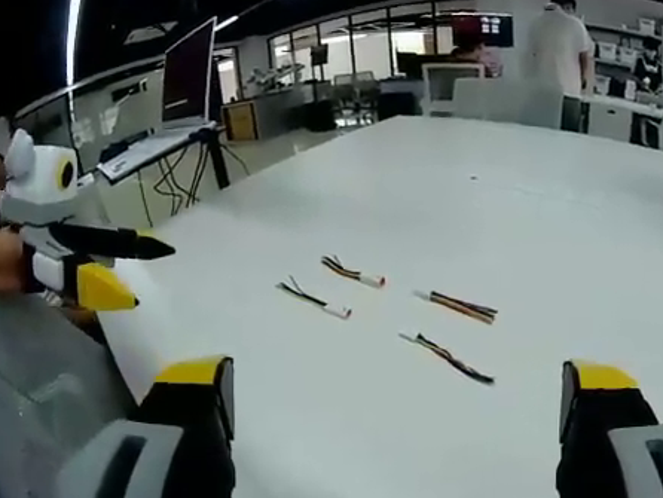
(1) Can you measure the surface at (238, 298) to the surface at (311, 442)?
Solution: 196 mm
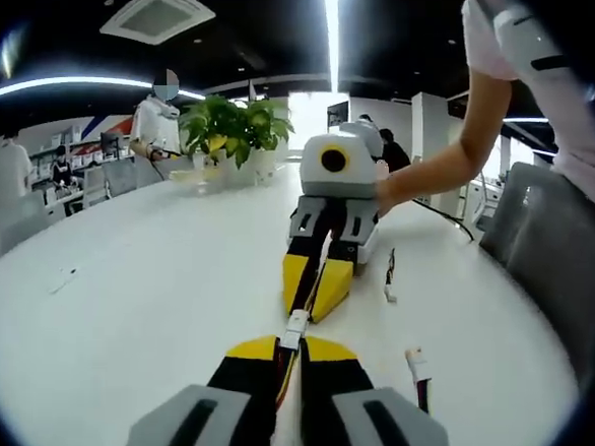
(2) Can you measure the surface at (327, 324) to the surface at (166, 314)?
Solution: 127 mm
